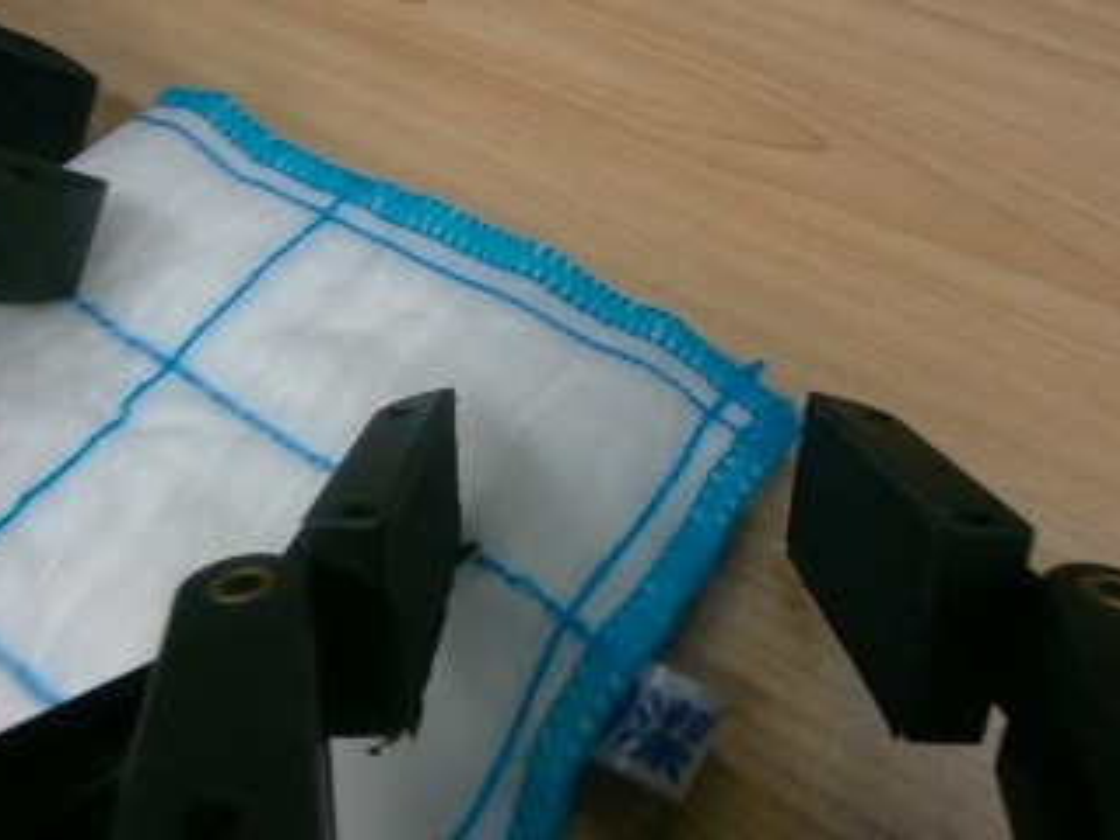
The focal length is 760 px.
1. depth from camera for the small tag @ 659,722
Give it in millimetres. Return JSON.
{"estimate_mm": 101}
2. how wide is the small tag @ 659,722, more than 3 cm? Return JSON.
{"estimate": false}
